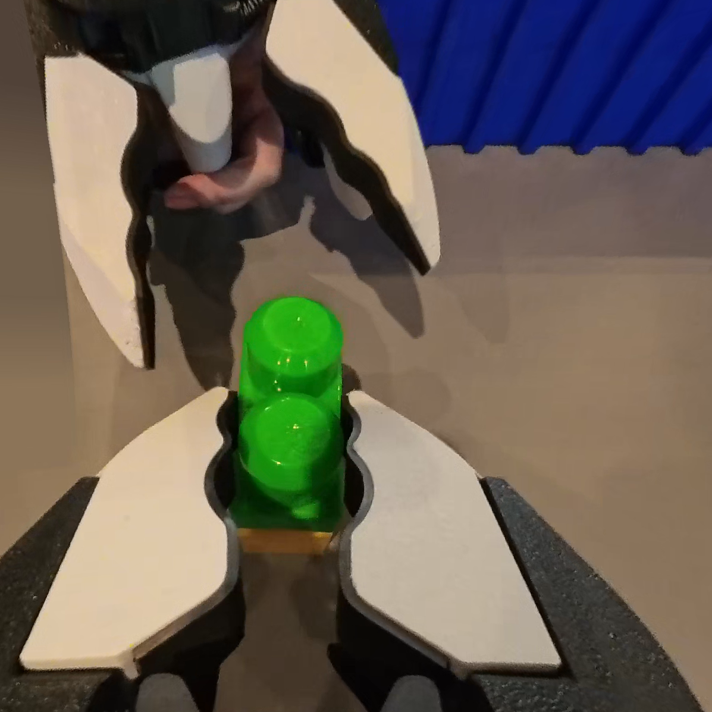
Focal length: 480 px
[request] Tell me which of the point at <551, 272> and the green block located at <290, 417> sits nearer to the lens.
[reply] The green block located at <290, 417>.
[request] Tell me which of the point at <288, 604> and the point at <242, 529> sits nearer to the lens.
[reply] The point at <242, 529>.
[request] Tell me which of the point at <273, 354> and the point at <364, 562> sits nearer to the lens.
[reply] The point at <364, 562>.
[request] Tell me which of the point at <586, 607> and the point at <335, 119> sits nearer to the lens.
[reply] The point at <586, 607>.
[request] need distance the green block located at <290, 417> to the point at <586, 607>
[reply] 0.069 m.
